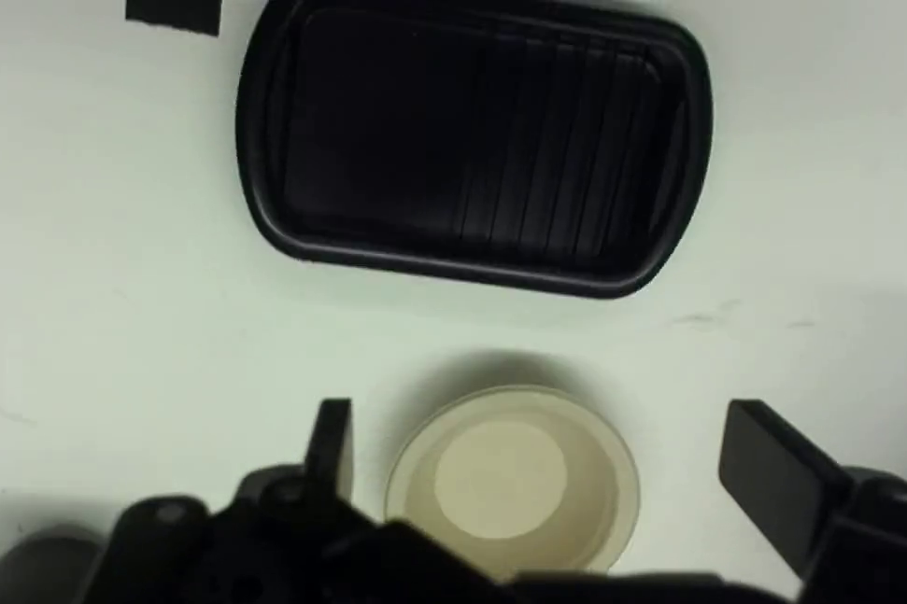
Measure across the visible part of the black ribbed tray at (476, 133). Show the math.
True size: about 26.0 cm
Edge pixels: (238, 105), (705, 166)
Size in pixels = sqrt((705 - 238)^2 + (166 - 105)^2) = 471 px
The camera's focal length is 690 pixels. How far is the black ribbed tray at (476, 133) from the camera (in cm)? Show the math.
Depth = focal length * true size / size in pixels = 690 * 26.0 / 471 = 38.1 cm
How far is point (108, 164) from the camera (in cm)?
38.9
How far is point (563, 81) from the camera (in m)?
0.38
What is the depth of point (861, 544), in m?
0.09
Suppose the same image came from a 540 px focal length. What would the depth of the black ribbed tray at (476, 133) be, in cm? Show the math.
Depth = focal length * true size / size in pixels = 540 * 26.0 / 471 = 29.8 cm
